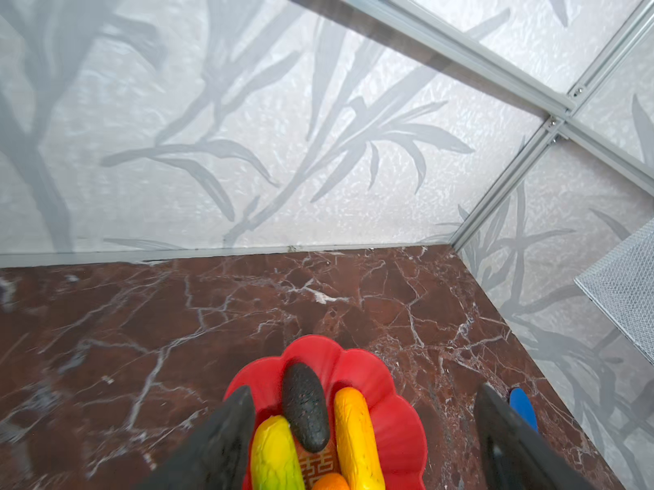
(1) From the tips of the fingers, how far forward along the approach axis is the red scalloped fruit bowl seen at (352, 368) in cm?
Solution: Approximately 21.2 centimeters.
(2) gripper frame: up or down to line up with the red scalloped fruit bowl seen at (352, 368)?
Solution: In the end effector's frame, pointing straight at the red scalloped fruit bowl seen at (352, 368) requires the gripper to move down.
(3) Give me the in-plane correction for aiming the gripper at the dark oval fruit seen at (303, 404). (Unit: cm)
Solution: Translate 6.7 centimeters left and 20.9 centimeters down.
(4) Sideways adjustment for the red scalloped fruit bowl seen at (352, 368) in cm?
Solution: Roughly 1.2 centimeters left for the red scalloped fruit bowl seen at (352, 368).
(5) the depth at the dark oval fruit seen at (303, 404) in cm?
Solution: Roughly 31.8 centimeters from the viewpoint.
